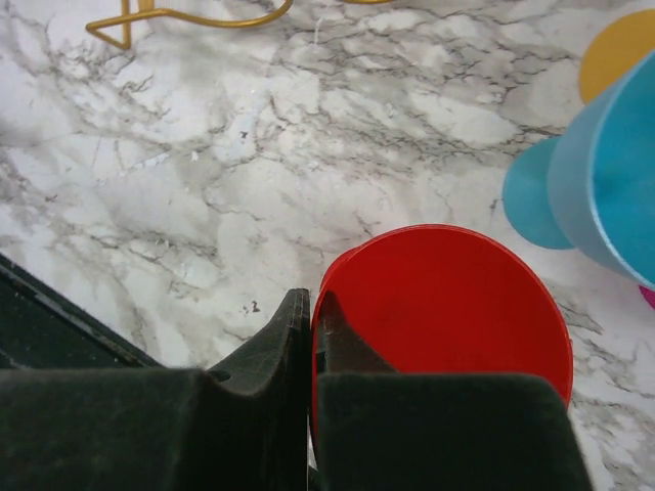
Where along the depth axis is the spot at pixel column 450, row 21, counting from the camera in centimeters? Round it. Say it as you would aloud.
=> twenty-seven centimetres
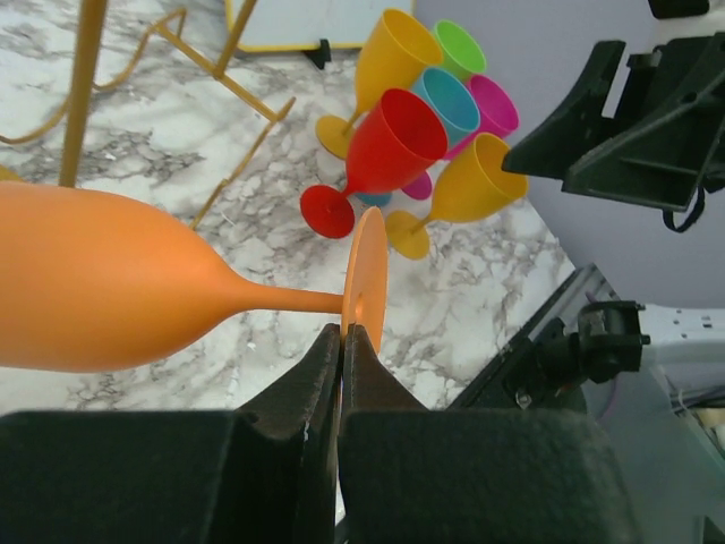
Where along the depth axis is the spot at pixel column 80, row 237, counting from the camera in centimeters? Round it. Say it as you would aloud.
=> fourteen centimetres
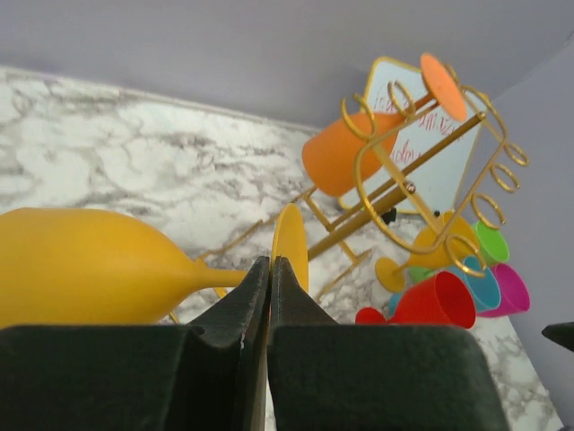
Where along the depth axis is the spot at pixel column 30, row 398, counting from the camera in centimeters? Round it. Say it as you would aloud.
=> three centimetres
